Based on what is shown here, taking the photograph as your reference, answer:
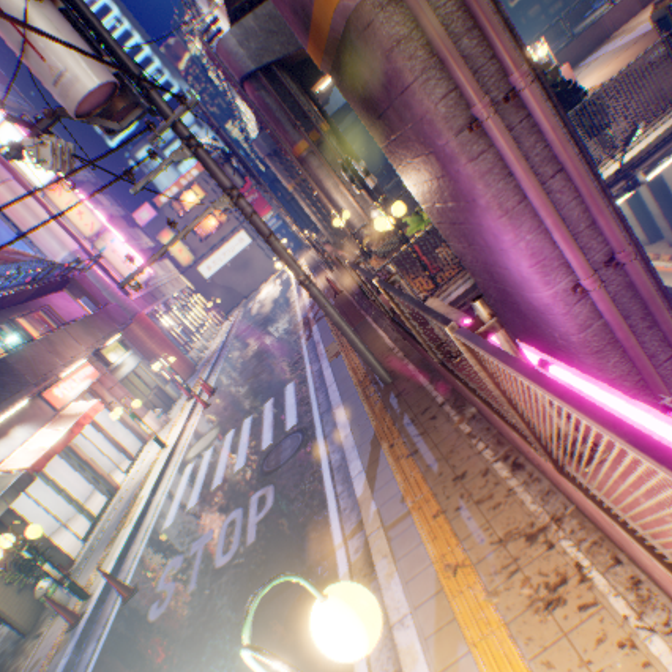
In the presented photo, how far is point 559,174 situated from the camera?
21.2 ft

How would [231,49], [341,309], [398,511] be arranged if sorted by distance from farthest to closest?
[231,49] → [341,309] → [398,511]

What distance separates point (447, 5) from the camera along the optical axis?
592 cm

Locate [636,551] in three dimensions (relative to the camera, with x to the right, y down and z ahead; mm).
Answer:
(1832, 1316, 2988)

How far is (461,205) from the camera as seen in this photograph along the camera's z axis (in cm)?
709

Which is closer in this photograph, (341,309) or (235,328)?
(341,309)

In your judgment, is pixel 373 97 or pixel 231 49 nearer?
pixel 373 97

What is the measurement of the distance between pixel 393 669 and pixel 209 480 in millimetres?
8721

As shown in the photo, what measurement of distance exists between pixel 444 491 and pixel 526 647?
210 centimetres

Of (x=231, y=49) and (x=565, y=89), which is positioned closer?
(x=565, y=89)

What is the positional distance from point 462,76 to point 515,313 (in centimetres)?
404

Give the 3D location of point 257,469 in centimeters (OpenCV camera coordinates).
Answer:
(-165, 285, 1063)

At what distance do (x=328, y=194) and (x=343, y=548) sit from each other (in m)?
16.1

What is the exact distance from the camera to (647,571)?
3181mm

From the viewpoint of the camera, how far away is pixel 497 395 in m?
3.12

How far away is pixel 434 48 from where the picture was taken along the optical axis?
18.8ft

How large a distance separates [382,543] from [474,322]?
3494 millimetres

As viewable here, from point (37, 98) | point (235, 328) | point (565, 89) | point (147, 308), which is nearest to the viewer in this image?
point (565, 89)

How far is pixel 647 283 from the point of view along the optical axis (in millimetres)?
6503

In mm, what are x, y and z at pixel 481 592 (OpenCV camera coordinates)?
(1225, 2154, 4118)

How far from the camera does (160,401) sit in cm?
2354

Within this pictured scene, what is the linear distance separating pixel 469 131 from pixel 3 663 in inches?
550

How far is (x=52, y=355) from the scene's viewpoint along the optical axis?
54.4ft
